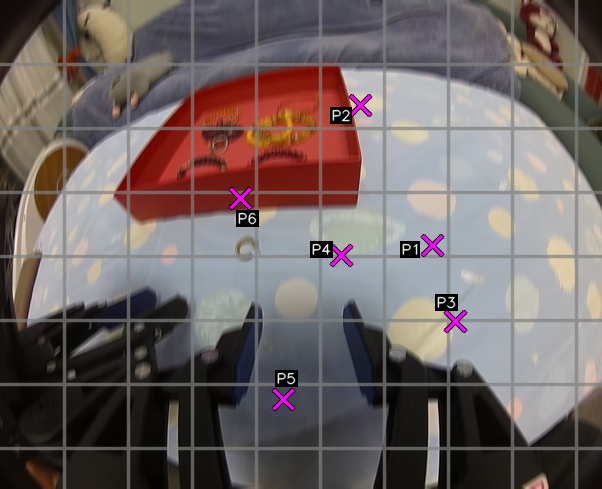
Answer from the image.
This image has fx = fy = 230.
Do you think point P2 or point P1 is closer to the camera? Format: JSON {"answer": "point P1"}
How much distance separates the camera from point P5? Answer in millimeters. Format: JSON {"answer_mm": 125}
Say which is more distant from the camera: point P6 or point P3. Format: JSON {"answer": "point P6"}
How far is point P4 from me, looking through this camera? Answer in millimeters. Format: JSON {"answer_mm": 167}
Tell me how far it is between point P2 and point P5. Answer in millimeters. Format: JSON {"answer_mm": 338}
